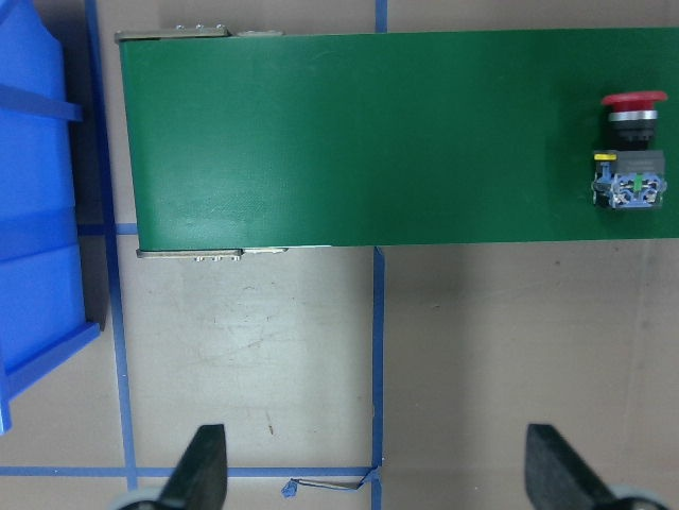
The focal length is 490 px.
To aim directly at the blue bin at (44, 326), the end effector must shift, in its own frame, down.
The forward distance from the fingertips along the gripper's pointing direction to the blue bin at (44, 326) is 22.1 centimetres.
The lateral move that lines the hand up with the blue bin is 24.7 centimetres left.
